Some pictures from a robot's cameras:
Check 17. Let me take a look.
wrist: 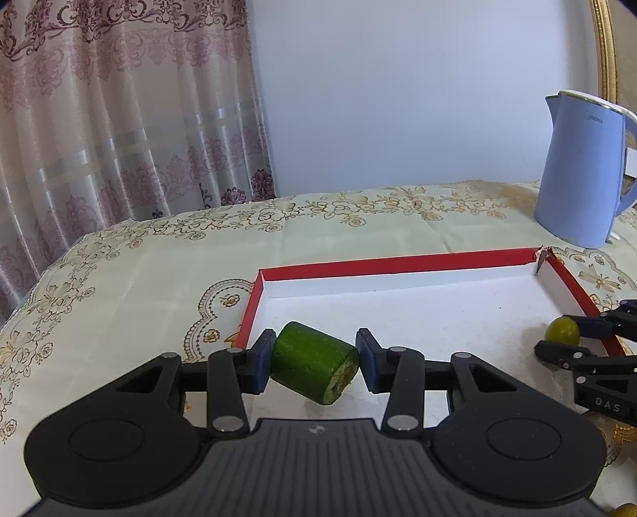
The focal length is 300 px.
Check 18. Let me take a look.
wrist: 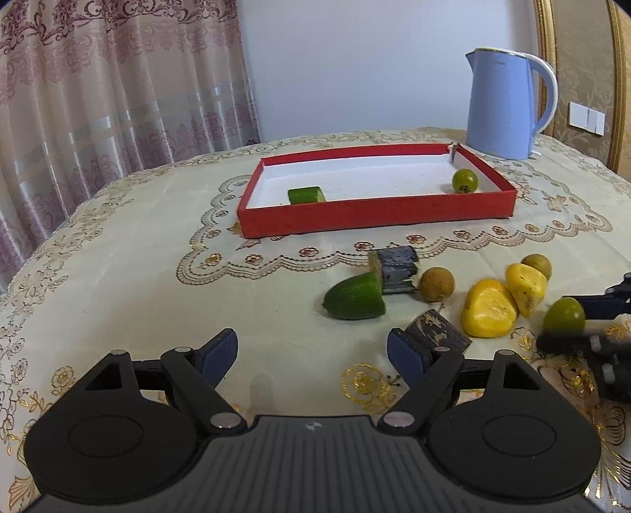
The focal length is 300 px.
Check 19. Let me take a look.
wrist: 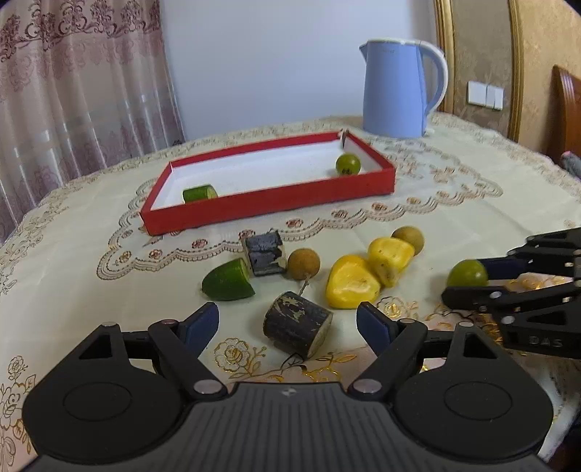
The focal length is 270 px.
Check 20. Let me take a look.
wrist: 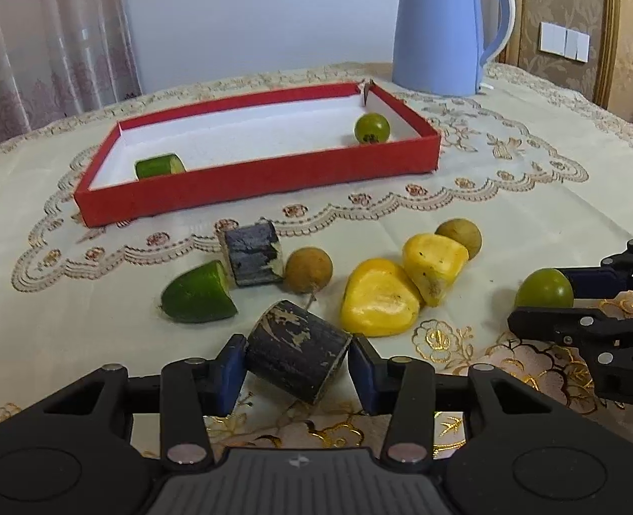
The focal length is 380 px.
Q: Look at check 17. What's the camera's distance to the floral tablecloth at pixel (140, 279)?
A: That's 35.2 cm.
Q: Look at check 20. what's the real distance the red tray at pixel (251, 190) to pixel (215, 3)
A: Looks like 110.2 cm.
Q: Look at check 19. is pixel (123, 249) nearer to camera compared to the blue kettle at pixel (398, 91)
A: Yes
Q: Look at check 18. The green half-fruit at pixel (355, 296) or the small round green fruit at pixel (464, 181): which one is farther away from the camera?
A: Looks like the small round green fruit.
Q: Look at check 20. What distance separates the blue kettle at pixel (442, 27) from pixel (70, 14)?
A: ~111.8 cm
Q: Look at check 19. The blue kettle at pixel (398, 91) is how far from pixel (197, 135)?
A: Straight line: 110.8 cm.
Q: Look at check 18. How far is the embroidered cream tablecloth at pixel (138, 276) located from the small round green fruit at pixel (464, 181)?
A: About 39.1 cm, straight-line.
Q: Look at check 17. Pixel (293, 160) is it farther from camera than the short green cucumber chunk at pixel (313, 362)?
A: Yes
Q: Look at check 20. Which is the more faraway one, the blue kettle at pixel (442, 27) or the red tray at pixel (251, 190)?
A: the blue kettle
